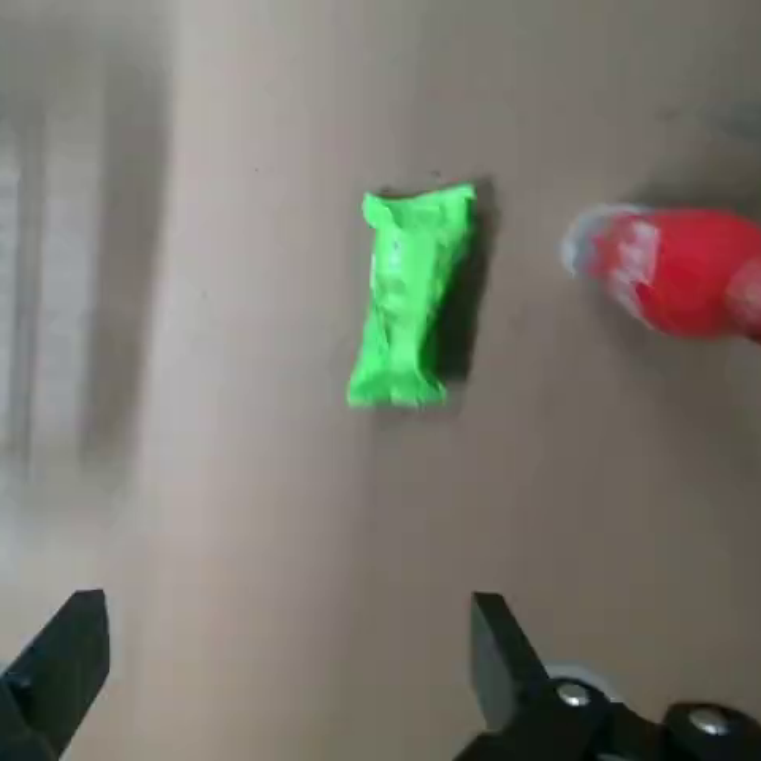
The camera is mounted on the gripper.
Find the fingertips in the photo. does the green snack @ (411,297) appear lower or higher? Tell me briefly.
The green snack @ (411,297) is higher in the photo.
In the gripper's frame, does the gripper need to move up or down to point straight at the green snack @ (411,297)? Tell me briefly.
It's up.
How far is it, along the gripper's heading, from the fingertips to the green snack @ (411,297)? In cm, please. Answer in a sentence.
Ignoring sideways offset, the green snack @ (411,297) is ahead of the fingertips along the gripper's axis by 17.9 cm.
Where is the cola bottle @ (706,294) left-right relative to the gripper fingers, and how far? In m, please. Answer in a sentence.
Measured left/right from the fingertips, the cola bottle @ (706,294) sits 0.145 m right.
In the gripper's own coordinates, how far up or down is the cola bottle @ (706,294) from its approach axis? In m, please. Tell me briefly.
The gripper should go 0.079 m up.
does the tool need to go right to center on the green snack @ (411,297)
Yes.
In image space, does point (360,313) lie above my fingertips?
Yes.
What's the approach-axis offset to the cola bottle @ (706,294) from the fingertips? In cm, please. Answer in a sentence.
Along the tool axis, the cola bottle @ (706,294) sits beyond the tool tip by 7.5 cm.
